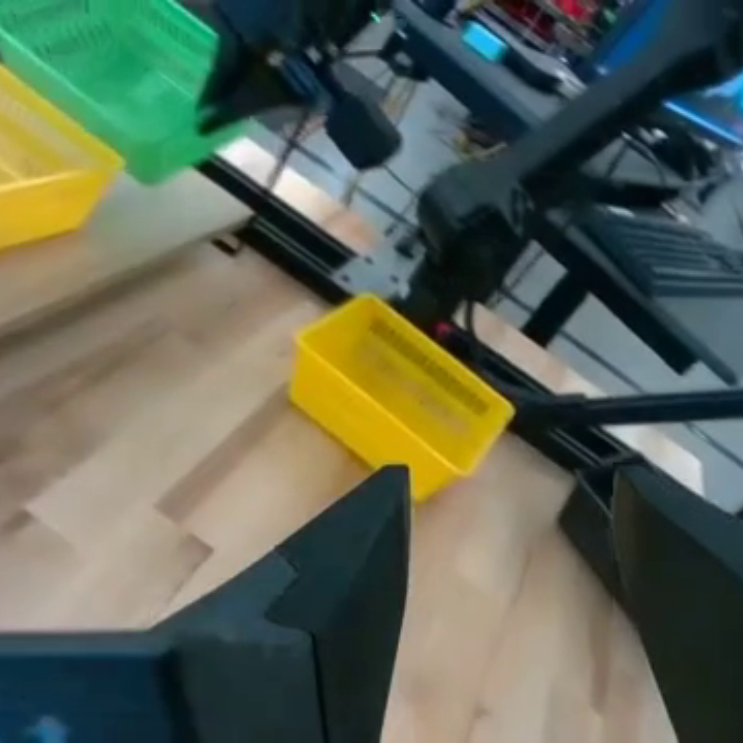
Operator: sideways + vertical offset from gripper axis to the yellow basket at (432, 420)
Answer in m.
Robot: Shift 0.029 meters left and 0.167 meters down.
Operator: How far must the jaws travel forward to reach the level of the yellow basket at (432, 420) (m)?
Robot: 0.415 meters from the fingertips.
